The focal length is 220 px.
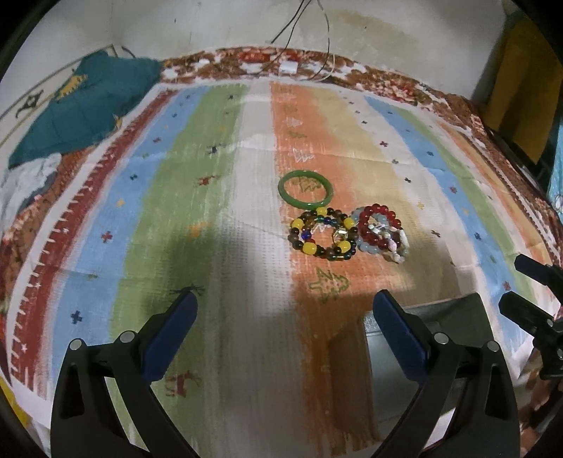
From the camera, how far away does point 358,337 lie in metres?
0.12

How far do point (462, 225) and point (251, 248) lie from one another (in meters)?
0.36

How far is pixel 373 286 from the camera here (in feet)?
0.70

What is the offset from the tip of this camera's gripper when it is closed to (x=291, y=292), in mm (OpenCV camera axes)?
(6, 22, 71)

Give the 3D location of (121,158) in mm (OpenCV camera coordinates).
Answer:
(-309, -139, 302)

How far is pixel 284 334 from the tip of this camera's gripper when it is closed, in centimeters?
7.0

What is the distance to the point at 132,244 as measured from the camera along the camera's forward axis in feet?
0.68

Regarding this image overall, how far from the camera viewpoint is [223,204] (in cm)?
25.6

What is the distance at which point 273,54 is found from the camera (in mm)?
706

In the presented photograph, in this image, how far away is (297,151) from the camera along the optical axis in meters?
0.34

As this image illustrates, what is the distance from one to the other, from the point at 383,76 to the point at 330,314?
104.5cm

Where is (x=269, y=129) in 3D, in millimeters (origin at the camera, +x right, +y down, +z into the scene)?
(-32, -198, 380)

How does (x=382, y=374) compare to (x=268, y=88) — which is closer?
(x=382, y=374)

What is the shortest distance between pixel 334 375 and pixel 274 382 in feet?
0.17

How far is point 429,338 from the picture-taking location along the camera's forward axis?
62 millimetres

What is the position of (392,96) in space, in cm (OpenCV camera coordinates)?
(43.4, -55.6, 67.5)

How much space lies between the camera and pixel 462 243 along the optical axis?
264 mm

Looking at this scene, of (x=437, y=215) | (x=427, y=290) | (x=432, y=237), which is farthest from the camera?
(x=437, y=215)

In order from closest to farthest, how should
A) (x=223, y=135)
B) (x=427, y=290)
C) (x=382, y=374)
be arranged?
(x=382, y=374) < (x=427, y=290) < (x=223, y=135)

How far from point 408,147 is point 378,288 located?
37.8 centimetres

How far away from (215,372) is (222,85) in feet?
2.29

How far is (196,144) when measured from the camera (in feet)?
1.09

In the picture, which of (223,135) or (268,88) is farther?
(268,88)

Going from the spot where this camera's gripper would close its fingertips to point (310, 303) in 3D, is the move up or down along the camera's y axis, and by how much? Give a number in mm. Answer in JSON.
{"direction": "down", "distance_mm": 32}

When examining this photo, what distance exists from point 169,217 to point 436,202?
417mm

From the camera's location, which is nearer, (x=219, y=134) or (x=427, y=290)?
(x=427, y=290)

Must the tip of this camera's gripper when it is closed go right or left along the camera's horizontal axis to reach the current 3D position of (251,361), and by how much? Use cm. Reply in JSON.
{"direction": "left", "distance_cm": 2.8}
